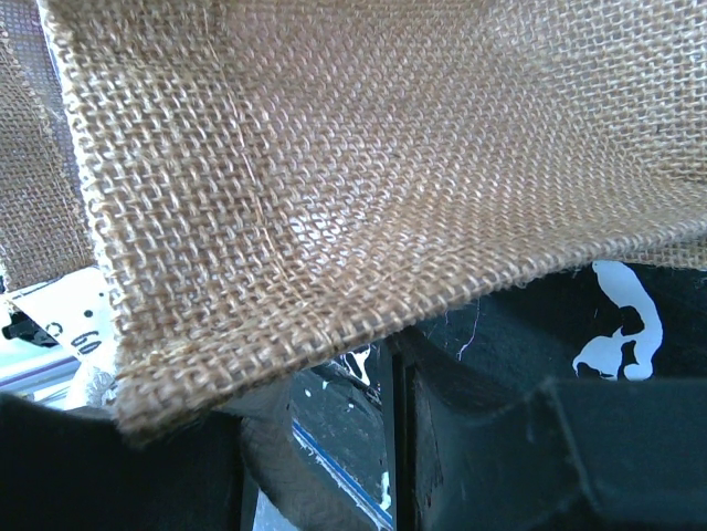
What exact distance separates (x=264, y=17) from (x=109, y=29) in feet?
0.08

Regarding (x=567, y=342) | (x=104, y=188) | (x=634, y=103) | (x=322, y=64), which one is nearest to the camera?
(x=104, y=188)

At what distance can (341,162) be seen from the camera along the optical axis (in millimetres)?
75

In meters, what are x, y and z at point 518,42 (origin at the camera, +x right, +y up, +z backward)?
(0.038, 0.053, -0.100)

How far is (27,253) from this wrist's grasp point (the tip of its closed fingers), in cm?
10.8

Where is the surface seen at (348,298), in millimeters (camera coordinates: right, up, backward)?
(-1, -4, -64)

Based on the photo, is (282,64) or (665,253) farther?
(665,253)

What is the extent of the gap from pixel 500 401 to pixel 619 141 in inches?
3.08

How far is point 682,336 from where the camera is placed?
0.13 metres

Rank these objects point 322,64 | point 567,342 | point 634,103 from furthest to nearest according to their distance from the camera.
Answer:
point 567,342, point 634,103, point 322,64

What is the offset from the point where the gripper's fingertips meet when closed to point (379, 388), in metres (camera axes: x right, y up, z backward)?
(0.022, -0.051, -0.097)

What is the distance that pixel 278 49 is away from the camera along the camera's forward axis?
0.07 meters

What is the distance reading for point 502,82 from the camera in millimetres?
95

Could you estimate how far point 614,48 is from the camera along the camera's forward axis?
0.10m

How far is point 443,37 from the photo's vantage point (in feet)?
0.30

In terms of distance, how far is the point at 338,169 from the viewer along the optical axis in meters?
0.07

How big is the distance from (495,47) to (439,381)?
0.07 metres

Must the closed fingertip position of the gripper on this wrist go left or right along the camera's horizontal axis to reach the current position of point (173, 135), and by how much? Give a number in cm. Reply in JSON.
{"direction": "left", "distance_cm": 1.8}

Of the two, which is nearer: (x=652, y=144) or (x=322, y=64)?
(x=322, y=64)

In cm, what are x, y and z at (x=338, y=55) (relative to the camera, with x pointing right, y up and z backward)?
(-0.3, 3.9, -8.0)

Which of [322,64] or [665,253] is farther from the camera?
[665,253]

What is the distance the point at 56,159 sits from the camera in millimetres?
160

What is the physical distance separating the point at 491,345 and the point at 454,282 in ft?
0.42

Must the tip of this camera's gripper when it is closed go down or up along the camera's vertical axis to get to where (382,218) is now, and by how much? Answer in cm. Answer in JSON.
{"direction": "up", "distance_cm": 2.5}

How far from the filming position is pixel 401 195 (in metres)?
0.08
